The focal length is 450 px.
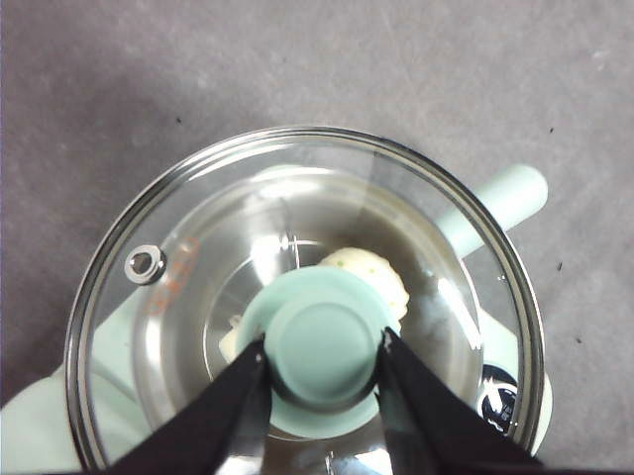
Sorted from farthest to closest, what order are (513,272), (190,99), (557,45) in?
1. (557,45)
2. (190,99)
3. (513,272)

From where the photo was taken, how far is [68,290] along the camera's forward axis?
0.32 metres

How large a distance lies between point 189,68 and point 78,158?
0.368 feet

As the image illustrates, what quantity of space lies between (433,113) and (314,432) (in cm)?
33.4

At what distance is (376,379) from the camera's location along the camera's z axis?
0.346 ft

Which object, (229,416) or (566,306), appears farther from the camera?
(566,306)

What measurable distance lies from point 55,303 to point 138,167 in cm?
11.3

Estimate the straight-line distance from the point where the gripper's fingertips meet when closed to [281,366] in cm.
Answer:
2.0

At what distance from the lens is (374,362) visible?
0.11m

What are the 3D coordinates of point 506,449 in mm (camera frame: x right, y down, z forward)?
(28, 33, 70)

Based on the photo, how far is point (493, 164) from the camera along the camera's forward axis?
39.2 cm

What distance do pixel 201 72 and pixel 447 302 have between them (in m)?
0.29

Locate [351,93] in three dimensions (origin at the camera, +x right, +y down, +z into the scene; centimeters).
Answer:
(2.3, -12.4, 38.5)

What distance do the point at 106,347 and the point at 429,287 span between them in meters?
0.16

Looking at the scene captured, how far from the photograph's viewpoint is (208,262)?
17.2cm

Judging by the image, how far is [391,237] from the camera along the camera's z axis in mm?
182

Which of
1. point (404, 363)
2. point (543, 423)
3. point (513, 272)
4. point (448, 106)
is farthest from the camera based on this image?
point (448, 106)

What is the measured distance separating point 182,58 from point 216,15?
0.05 metres

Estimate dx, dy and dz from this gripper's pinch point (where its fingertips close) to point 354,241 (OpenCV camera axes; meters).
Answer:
(0.011, -0.028, 0.066)

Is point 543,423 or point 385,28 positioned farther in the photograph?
point 385,28

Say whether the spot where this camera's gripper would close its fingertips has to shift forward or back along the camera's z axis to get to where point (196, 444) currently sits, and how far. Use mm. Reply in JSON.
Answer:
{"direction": "back", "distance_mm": 50}

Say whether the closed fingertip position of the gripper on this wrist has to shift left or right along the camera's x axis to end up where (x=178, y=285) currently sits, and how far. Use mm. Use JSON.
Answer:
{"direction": "left", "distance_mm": 55}

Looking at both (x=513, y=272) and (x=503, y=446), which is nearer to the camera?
(x=503, y=446)

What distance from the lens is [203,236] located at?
169 mm

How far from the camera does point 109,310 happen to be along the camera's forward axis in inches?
6.07

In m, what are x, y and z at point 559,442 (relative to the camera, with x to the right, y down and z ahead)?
(0.181, 0.158, 0.349)

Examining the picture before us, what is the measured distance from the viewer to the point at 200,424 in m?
0.08
